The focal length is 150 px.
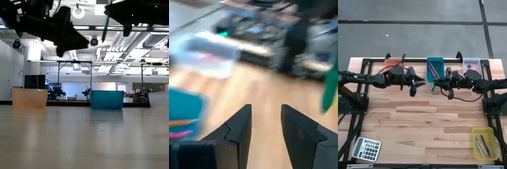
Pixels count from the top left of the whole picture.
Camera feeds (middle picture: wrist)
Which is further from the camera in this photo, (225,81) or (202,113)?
(225,81)

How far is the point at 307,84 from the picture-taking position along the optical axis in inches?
21.17

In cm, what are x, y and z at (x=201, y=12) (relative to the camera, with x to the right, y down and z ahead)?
(-123.1, -170.1, 361.9)

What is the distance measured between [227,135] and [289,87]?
45.5 cm

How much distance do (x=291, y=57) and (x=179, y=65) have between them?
369mm

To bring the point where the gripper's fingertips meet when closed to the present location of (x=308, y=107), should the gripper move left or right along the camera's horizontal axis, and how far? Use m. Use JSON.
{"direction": "right", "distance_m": 0.149}

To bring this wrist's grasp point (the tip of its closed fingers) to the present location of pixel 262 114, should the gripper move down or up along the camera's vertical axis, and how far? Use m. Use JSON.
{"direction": "down", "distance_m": 0.055}

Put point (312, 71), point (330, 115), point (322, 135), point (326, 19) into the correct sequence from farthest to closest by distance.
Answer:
point (312, 71) → point (330, 115) → point (326, 19) → point (322, 135)

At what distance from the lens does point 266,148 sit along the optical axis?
1.015 feet

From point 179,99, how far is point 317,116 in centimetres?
35.1

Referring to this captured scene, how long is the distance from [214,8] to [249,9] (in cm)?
308.9

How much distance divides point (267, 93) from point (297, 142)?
37.7 cm

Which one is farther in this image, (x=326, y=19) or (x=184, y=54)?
(x=184, y=54)

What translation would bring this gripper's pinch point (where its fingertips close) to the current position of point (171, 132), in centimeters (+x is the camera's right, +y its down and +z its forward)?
(-16.8, 7.1, 18.1)

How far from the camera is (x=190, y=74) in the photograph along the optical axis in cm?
45.2

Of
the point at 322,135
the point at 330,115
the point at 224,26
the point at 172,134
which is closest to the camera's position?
the point at 322,135

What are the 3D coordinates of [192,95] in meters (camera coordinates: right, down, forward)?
(-0.117, 0.021, 0.294)

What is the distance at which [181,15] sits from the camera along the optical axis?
322.0cm

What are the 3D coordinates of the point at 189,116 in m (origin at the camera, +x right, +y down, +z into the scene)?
(-0.135, 0.069, 0.323)

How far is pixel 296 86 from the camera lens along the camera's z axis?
51.2 cm

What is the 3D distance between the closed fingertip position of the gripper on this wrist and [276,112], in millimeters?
296

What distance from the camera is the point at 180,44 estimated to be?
1.510 feet

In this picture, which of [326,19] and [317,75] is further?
[317,75]

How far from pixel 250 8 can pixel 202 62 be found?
1199 mm

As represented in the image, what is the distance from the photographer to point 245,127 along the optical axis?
2.90 inches

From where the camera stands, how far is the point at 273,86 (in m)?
0.486

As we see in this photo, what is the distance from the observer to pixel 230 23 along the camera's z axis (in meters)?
1.575
